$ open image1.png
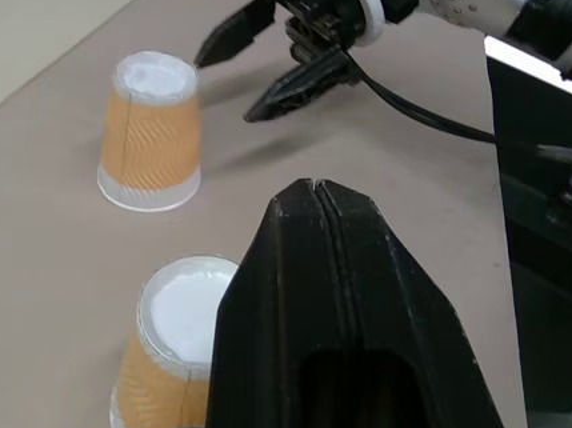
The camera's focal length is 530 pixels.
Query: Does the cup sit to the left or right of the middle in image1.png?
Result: Left
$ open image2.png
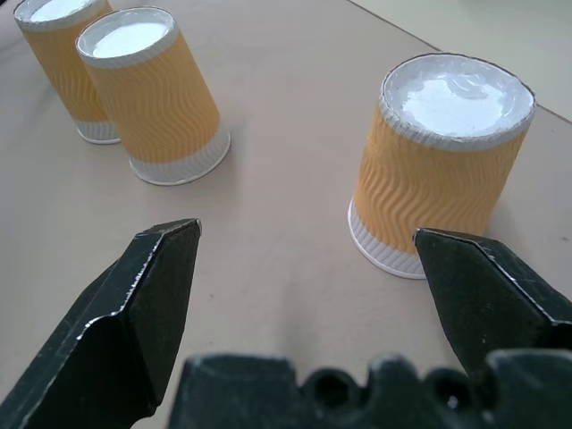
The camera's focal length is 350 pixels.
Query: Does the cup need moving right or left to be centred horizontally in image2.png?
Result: Left
